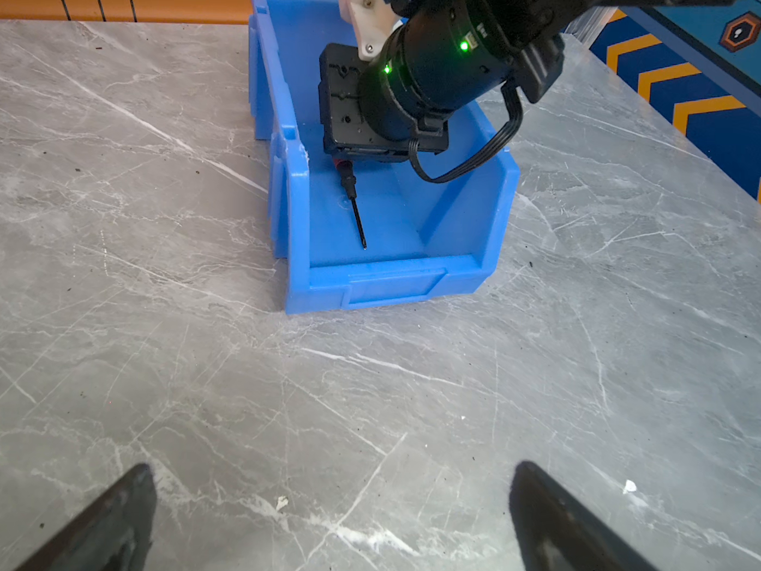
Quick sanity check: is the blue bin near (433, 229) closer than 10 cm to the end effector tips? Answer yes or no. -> No
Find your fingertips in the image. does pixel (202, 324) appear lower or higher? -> Higher
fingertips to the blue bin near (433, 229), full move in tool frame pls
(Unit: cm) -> 8.5 right, 2.2 down, 24.1 forward
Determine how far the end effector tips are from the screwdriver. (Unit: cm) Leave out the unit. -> 28.3
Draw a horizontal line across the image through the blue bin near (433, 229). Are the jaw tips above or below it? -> Below
